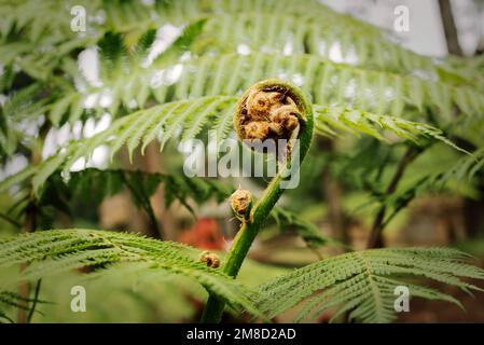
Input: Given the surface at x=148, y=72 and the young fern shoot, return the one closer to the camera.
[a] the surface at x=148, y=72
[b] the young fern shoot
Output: b
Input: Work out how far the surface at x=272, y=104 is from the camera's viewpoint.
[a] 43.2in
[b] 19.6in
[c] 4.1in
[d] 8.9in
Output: b
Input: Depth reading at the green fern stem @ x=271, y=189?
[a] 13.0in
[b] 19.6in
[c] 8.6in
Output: b
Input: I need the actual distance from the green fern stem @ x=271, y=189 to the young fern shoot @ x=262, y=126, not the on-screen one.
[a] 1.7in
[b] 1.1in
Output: a
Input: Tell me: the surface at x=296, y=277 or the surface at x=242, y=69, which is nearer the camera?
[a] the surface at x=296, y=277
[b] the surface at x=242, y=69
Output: a
